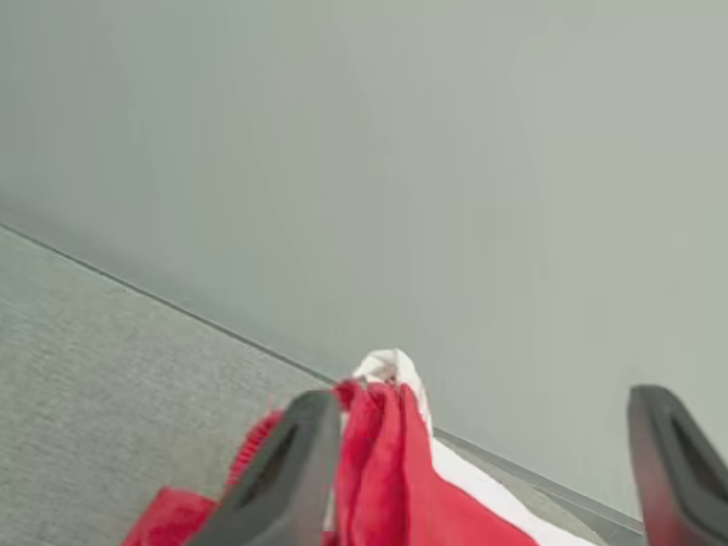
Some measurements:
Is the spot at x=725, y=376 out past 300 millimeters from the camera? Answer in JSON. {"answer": true}
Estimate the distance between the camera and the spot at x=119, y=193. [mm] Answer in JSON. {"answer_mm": 613}
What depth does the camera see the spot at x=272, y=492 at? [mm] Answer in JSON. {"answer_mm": 90}
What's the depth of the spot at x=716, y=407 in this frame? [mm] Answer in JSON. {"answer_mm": 652}
